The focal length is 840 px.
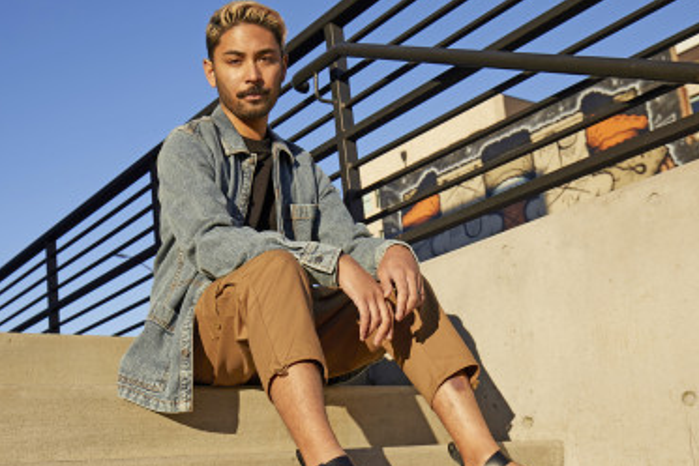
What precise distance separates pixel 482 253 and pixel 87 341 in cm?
140

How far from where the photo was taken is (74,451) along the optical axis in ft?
6.84

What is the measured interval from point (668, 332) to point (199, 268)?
1288 mm

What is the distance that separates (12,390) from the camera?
2.07m

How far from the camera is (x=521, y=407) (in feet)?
9.13

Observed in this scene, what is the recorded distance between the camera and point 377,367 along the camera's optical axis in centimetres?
340

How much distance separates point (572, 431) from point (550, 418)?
3.7 inches

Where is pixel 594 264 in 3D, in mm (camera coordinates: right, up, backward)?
(732, -98, -2609)

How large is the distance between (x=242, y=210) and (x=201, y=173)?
283 mm

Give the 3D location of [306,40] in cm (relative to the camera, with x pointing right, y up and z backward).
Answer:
(-21, 91, -403)

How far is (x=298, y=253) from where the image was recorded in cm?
213

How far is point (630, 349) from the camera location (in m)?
2.47

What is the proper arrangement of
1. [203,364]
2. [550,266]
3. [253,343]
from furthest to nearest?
[550,266] → [203,364] → [253,343]

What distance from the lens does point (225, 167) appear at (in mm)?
2619

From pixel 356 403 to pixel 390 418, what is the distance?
153 mm

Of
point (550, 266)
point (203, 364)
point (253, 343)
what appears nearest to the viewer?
point (253, 343)

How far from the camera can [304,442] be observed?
1796mm

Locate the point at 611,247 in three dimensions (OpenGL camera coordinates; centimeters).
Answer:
(77, -5, -257)

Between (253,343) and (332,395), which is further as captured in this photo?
(332,395)

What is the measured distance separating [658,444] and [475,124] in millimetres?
30999

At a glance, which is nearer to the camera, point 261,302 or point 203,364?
point 261,302

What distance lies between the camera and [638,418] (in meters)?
2.43
